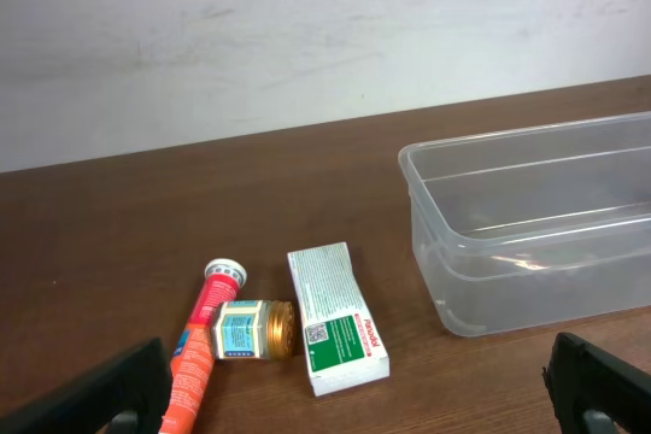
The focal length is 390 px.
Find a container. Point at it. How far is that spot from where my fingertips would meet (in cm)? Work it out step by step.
Where the fingertips would meet: pixel (359, 356), depth ≈ 9.5 cm
Container: pixel (550, 251), depth ≈ 23.3 cm
Ahead = object depth - fingertip depth = 23.3 - 9.5 = 13.8 cm
Right of the fingertips ≈ 11.2 cm
Down from the fingertips ≈ -1.4 cm
Total distance = sqrt(ahead^2 + right^2 + down^2) = sqrt(13.8^2 + 11.2^2 + (-1.4)^2) = 17.8 cm
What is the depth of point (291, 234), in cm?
39.5
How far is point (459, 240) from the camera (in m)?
0.228
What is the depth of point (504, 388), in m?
0.252
